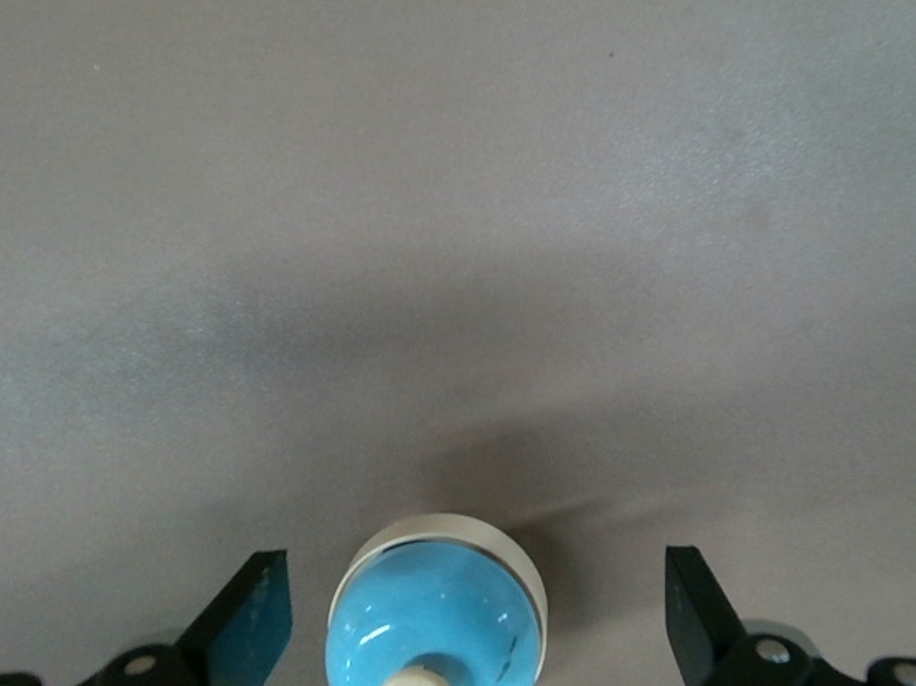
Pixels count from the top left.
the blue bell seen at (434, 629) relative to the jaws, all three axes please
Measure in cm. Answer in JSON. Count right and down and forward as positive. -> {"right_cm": -1.0, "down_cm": 1.5, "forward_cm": -0.7}
